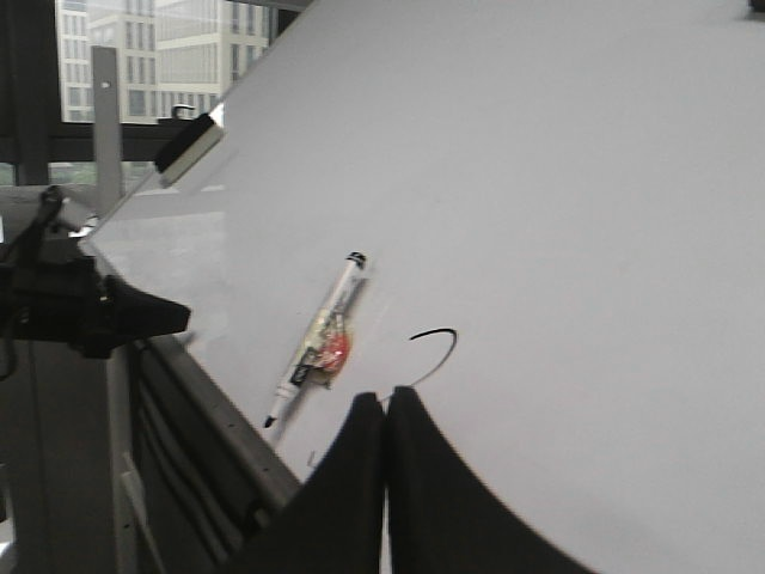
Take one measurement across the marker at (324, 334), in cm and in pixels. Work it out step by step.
Physical span ~ 13.0 cm
Endpoints: (279, 417), (365, 259)
Span in the image = sqrt((365 - 279)**2 + (417 - 259)**2) = 180 px
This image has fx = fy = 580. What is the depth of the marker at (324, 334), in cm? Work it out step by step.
Depth = focal length * physical span / span in the image = 580 * 13.0 / 180 = 41.9 cm
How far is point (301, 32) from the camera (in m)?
0.972
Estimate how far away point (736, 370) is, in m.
0.257
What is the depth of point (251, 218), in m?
0.641
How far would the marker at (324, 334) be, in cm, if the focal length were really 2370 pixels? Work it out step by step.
Depth = focal length * physical span / span in the image = 2370 * 13.0 / 180 = 171.2 cm
